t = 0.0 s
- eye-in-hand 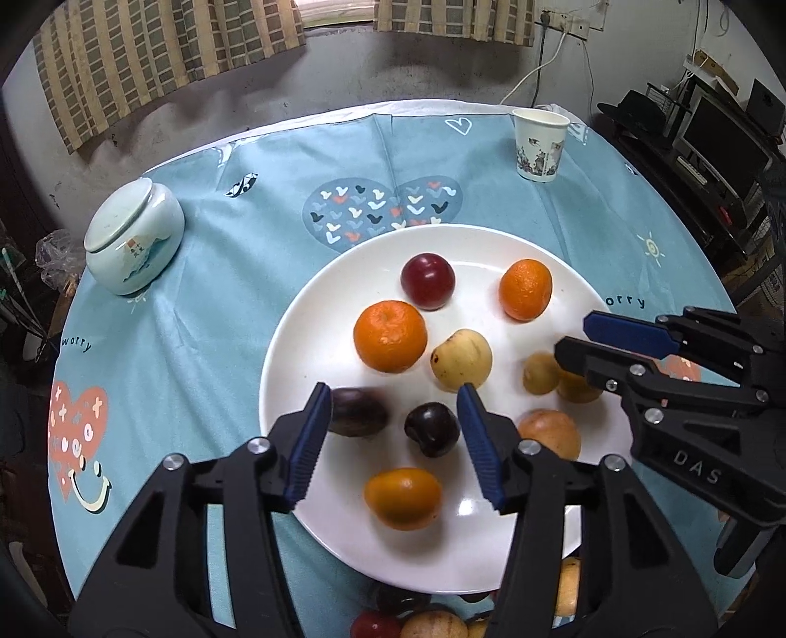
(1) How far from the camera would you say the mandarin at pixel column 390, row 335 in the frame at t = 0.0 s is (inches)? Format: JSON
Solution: {"value_in": 6.9}
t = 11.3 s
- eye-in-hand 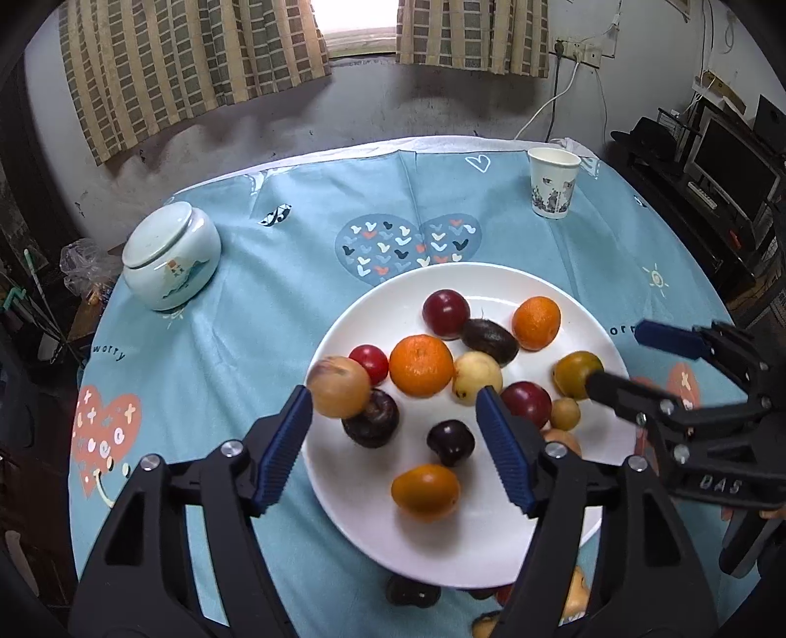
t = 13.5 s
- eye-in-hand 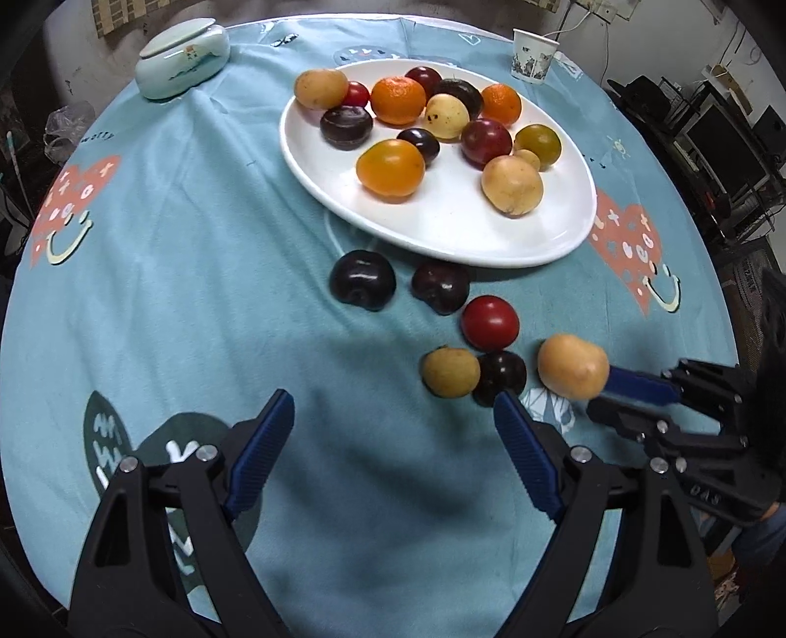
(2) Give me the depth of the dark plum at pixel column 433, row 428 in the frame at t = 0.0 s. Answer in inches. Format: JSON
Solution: {"value_in": 6.2}
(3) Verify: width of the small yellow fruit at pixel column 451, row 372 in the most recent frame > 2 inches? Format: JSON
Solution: {"value": false}
